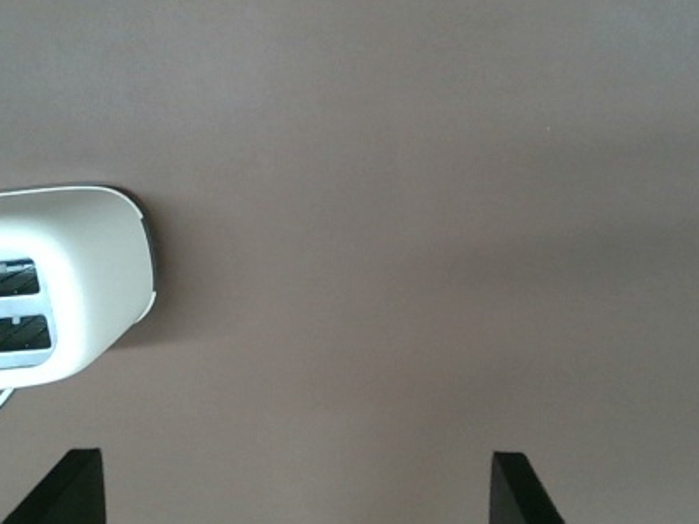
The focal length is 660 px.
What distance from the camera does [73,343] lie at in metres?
0.467

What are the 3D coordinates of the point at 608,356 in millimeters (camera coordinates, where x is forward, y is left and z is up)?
(631, -246, -90)

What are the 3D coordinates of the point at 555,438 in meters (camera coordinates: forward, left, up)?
(0.652, -0.202, -0.173)

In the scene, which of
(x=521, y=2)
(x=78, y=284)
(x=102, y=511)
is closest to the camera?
(x=102, y=511)

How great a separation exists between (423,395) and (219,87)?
1.135ft

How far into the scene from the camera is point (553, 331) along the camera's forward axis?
2.051 ft

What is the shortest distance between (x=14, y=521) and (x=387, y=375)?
53.2cm

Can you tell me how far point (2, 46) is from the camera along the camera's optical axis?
22.28 inches

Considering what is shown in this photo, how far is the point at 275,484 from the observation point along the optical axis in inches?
26.27

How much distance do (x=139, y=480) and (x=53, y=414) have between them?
0.109m

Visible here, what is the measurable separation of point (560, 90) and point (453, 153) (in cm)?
10.7

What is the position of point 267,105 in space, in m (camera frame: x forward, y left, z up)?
(0.577, 0.073, 0.138)

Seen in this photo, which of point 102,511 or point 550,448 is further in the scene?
point 550,448

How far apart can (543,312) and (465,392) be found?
107mm

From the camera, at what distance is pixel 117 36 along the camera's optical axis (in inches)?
22.17

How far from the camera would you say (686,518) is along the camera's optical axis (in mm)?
672

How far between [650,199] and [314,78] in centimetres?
32.0

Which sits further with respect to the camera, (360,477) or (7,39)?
(360,477)

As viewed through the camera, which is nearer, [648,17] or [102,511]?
[102,511]

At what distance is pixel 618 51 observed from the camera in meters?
0.564

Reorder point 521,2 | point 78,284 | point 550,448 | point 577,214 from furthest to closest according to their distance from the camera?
point 550,448 > point 577,214 > point 521,2 > point 78,284

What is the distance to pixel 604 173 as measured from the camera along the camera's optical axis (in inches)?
23.19

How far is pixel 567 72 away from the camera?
0.568 metres
